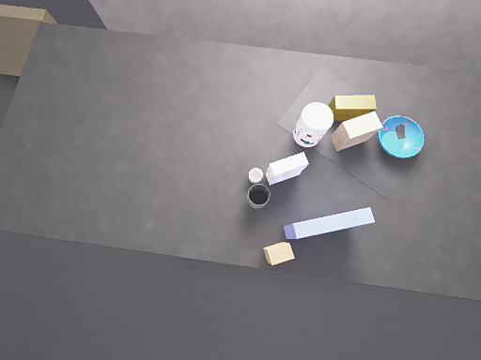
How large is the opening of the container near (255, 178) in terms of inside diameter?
32 millimetres.
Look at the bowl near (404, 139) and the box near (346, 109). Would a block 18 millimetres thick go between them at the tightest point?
Yes.
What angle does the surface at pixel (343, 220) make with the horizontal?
0 degrees.
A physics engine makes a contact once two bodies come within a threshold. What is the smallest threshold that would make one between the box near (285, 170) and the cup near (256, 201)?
23 millimetres.
